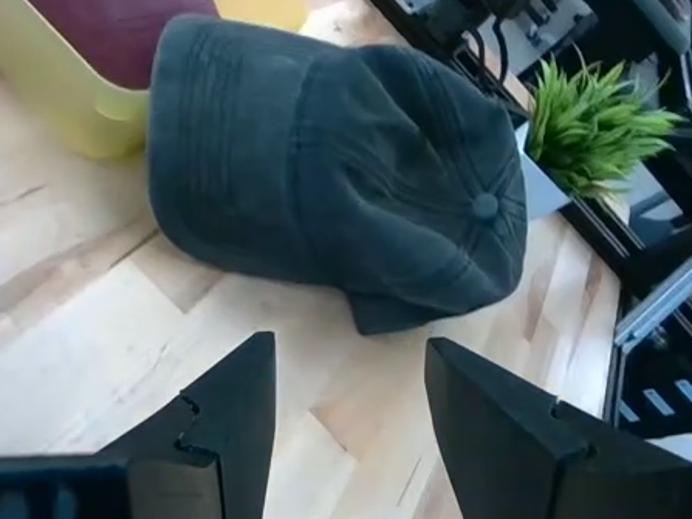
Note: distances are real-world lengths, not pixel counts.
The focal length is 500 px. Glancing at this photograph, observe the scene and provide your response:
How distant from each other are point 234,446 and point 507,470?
4.0 cm

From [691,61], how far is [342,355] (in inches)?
39.08

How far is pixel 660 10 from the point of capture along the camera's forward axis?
0.730m

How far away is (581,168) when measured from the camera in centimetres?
44.4

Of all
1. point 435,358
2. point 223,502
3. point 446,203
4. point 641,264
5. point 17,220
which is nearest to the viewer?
point 223,502

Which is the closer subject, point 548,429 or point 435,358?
point 548,429

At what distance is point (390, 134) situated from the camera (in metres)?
0.260

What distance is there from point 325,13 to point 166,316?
368 mm

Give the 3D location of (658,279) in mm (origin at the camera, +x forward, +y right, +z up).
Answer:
(575, 345, -23)

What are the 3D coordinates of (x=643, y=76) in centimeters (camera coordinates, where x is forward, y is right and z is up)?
(79.5, 45.2, 27.8)

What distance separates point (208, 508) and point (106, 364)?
0.199m

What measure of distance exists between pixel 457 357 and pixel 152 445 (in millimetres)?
57

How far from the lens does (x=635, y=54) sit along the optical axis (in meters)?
0.782

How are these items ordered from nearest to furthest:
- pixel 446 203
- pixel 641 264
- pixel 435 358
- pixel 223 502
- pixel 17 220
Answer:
pixel 223 502 → pixel 435 358 → pixel 17 220 → pixel 446 203 → pixel 641 264

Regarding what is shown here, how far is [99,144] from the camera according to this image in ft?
0.866

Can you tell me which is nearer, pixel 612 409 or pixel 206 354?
pixel 206 354

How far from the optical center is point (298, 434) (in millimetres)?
272

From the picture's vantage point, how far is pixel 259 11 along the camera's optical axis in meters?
0.421

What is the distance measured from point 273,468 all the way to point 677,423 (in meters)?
0.609

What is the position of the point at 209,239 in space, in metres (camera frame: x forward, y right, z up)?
(0.262, -0.073, 0.011)

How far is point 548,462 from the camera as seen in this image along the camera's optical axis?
6.3cm

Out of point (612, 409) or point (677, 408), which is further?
point (677, 408)

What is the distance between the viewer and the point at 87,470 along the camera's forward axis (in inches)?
1.33
